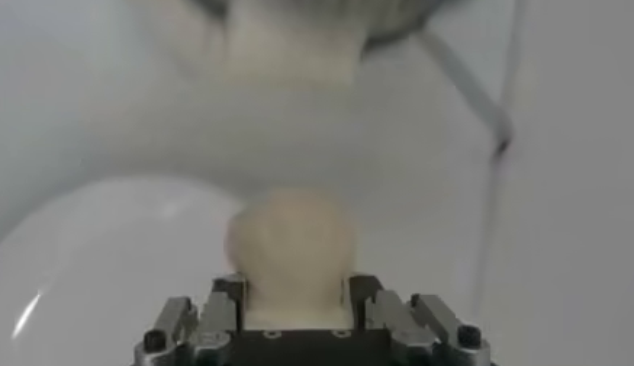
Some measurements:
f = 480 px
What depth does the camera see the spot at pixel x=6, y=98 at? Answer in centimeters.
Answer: 38.8 centimeters.
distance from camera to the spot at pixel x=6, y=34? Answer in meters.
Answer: 0.390 meters.
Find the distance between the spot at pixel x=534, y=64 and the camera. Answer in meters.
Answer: 0.574 meters.
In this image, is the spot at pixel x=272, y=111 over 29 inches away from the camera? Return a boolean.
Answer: False
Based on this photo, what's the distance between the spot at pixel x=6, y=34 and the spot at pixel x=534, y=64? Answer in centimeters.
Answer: 55.1 centimeters.
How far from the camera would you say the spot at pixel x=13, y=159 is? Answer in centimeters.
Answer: 38.8 centimeters.
